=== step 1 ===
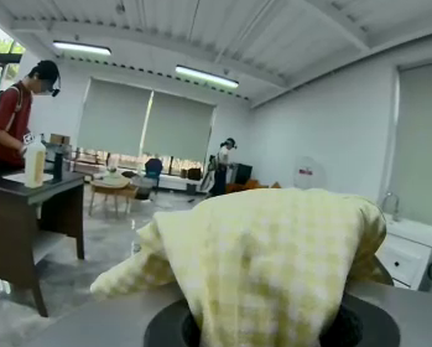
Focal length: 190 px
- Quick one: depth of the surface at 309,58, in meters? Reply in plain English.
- The surface at 309,58 appears at a camera distance of 2.42 m.
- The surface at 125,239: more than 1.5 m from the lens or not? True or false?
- true
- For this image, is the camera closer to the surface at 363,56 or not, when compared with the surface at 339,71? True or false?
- true
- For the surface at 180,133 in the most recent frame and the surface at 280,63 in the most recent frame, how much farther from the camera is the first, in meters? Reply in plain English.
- The extra depth of the surface at 180,133 in the most recent frame over the surface at 280,63 in the most recent frame is 1.70 m.
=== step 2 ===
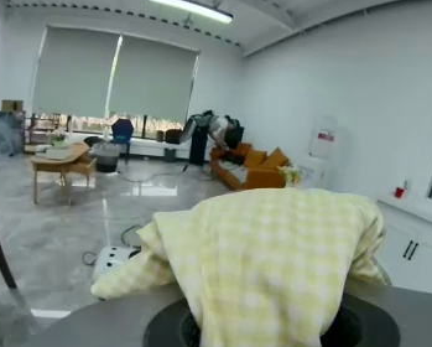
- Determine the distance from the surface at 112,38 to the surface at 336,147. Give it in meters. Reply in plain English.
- From the surface at 112,38 to the surface at 336,147 it is 4.46 m.
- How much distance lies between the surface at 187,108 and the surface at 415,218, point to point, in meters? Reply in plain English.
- The surface at 415,218 lies at a distance from the surface at 187,108 of about 4.19 m.
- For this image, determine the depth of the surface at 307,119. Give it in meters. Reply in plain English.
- From where the picture was taken, the surface at 307,119 is about 2.17 m away.
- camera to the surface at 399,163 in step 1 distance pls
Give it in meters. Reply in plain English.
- The camera is separated from the surface at 399,163 in step 1 by 1.36 m.
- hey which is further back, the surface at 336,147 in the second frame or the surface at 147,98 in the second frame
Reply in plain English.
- Of the pair the surface at 336,147 in the second frame and the surface at 147,98 in the second frame, the one farther out is the surface at 147,98 in the second frame.
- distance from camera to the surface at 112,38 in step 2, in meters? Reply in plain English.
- From the lens, the surface at 112,38 in step 2 is about 3.25 m away.
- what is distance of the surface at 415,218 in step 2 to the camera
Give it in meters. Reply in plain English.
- The range from the camera to the surface at 415,218 in step 2 is 0.69 m.
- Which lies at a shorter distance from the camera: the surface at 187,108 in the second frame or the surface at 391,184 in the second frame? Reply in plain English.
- Between the surface at 391,184 in the second frame and the surface at 187,108 in the second frame, the nearer to the camera turns out to be the surface at 391,184 in the second frame.
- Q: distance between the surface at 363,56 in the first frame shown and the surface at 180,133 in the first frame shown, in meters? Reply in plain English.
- From the surface at 363,56 in the first frame shown to the surface at 180,133 in the first frame shown it is 3.93 m.
